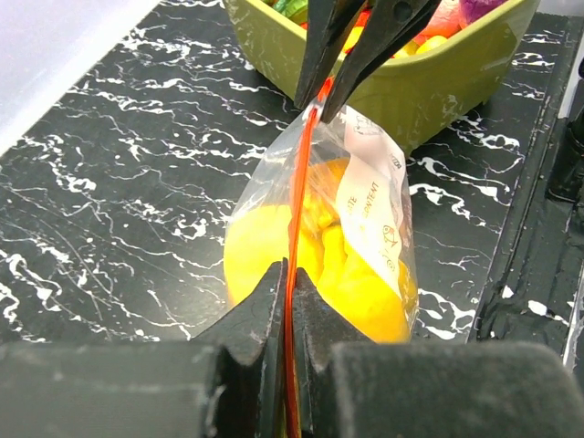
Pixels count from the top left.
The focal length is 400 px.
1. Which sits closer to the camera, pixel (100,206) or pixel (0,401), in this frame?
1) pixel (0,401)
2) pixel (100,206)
1) pixel (0,401)
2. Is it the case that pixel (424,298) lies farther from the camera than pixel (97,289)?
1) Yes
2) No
2) No
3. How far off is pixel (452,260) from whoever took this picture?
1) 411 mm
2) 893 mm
1) 411 mm
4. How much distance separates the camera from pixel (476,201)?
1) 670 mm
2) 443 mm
2) 443 mm
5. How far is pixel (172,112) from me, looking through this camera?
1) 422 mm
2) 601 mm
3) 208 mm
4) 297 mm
2) 601 mm
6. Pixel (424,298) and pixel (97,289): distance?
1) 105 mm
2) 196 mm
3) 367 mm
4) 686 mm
3) 367 mm
